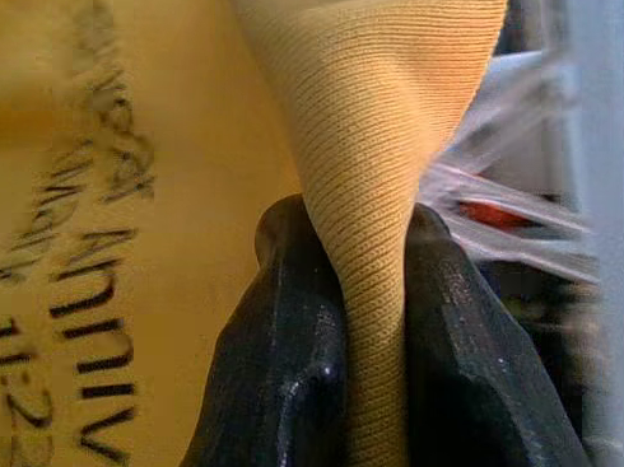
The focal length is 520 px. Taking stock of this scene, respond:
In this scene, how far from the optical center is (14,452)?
0.404ft

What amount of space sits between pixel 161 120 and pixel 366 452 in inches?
3.81

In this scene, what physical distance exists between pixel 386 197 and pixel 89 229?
9.3 cm

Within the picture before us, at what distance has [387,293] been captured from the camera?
0.07 m

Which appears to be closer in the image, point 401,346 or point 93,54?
point 401,346

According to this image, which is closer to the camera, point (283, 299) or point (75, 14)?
point (283, 299)

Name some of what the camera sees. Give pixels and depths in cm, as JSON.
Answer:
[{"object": "yellow fabric", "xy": [380, 98], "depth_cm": 7.4}]

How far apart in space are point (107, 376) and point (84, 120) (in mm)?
72

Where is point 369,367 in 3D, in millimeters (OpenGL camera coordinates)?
(7, -16, -64)

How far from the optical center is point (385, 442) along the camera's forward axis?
0.209 ft

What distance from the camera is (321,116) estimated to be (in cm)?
7.2

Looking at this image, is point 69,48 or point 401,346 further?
point 69,48

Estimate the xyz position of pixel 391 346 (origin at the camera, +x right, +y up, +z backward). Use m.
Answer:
(0.010, -0.014, -0.064)

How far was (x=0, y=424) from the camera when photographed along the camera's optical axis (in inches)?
4.96

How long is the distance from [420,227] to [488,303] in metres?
0.01

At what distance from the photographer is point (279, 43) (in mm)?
83

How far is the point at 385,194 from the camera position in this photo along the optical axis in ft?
0.22

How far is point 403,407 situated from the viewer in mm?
64
